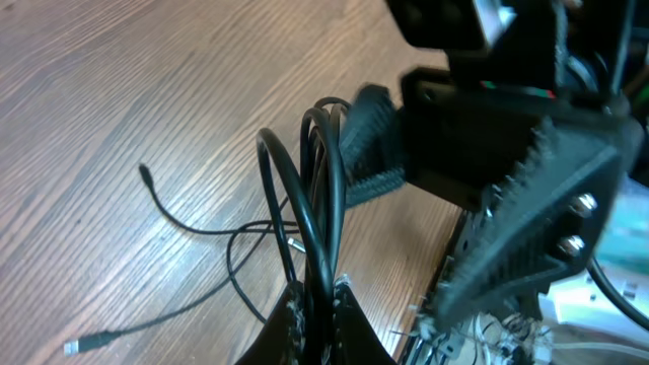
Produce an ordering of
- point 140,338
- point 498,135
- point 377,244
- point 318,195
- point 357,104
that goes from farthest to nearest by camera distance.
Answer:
point 377,244, point 140,338, point 357,104, point 498,135, point 318,195

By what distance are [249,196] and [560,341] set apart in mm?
1446

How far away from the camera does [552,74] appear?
12.8 centimetres

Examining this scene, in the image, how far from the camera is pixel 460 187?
17.5cm

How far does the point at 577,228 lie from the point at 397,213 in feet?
1.310

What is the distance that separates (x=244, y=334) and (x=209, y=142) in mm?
250

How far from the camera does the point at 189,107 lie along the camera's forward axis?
448 millimetres

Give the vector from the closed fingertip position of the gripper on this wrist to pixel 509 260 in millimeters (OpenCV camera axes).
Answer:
(68, -6, 23)

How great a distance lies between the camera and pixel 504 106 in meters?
0.135

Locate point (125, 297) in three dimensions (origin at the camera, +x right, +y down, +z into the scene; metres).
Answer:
(-0.225, 0.128, 0.366)

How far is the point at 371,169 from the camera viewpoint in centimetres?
18.3

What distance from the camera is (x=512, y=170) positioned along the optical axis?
5.76 inches

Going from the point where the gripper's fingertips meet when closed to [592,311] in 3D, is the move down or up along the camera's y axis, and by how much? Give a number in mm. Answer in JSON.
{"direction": "down", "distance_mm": 88}

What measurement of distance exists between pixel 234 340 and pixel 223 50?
1.313 ft

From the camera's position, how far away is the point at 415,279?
495mm

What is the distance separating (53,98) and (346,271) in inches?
16.90

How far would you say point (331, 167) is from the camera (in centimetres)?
10.8

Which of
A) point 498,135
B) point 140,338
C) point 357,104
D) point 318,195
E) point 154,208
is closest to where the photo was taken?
point 318,195

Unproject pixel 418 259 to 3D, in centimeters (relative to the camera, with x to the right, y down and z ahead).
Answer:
(14.2, 11.7, 50.6)

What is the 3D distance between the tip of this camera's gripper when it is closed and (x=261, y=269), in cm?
34.8

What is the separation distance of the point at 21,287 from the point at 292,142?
34.8 centimetres

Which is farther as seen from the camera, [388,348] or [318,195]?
[388,348]

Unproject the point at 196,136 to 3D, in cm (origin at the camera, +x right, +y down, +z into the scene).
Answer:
(-17.4, -6.3, 44.1)

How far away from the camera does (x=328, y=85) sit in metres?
0.534

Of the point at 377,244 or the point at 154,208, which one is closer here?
the point at 154,208

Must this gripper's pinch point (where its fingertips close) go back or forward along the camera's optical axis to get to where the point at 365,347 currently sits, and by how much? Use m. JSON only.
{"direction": "back", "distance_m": 0.036}

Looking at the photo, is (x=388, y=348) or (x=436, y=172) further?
(x=388, y=348)
